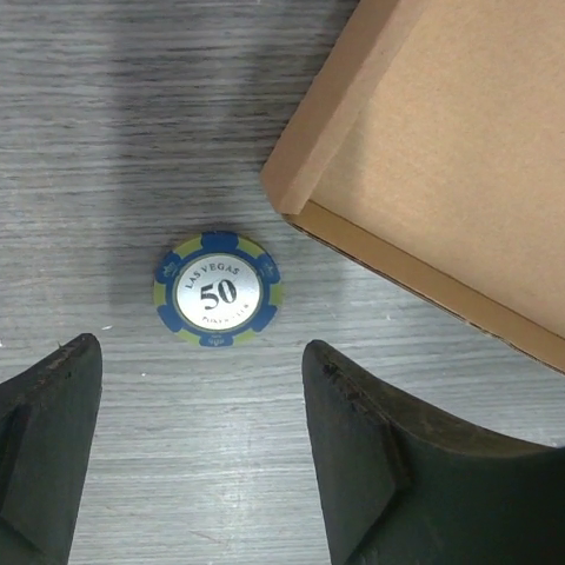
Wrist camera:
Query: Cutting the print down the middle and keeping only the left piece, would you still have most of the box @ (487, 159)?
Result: no
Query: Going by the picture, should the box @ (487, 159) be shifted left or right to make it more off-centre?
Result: right
